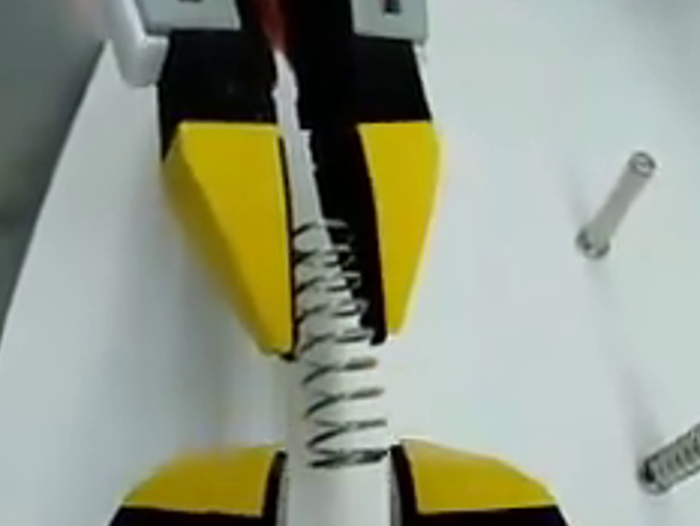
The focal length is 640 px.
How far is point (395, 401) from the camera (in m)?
0.221
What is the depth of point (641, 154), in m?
0.241
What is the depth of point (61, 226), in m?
0.259
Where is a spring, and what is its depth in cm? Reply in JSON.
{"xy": [340, 392], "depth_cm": 12.3}
